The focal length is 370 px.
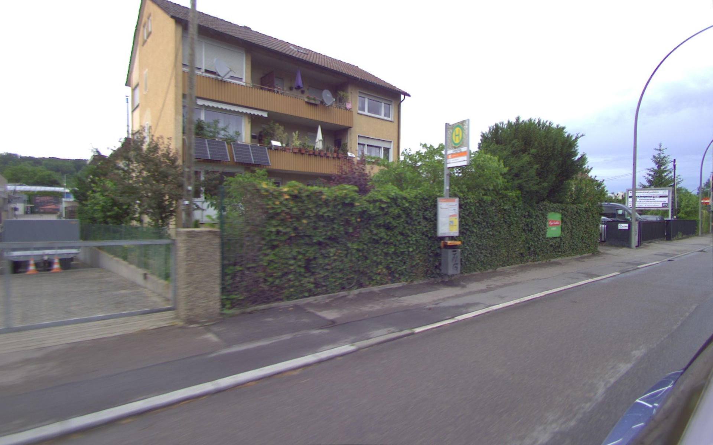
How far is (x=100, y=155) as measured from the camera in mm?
12623

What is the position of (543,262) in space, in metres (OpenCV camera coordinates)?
(6.00, 1.34, 11.57)

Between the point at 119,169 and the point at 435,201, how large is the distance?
10996 mm

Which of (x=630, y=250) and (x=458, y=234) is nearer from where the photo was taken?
(x=458, y=234)

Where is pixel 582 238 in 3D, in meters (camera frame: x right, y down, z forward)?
(8.65, 0.73, 13.85)

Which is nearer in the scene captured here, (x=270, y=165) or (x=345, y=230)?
(x=345, y=230)

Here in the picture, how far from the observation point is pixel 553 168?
1202 centimetres

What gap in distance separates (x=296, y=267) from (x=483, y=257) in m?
5.59

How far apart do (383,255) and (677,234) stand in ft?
89.6

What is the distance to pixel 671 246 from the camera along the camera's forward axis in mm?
19166

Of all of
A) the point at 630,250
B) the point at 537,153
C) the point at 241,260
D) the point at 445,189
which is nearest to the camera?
the point at 241,260

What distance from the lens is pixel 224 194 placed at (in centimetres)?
552

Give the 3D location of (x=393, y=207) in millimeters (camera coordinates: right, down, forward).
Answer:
(845, -203, 7413)

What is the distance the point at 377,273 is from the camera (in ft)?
24.2

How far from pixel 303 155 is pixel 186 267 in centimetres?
1487

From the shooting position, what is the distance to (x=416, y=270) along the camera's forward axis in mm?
8076

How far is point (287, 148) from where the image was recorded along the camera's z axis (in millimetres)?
18911

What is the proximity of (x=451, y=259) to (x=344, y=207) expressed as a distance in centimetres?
280

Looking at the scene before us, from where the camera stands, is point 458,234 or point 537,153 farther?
point 537,153

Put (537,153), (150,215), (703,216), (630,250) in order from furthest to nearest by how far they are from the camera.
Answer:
1. (703,216)
2. (630,250)
3. (150,215)
4. (537,153)

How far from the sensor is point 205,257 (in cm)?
518

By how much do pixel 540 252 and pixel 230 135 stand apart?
13765mm

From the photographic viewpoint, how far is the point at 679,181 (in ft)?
109
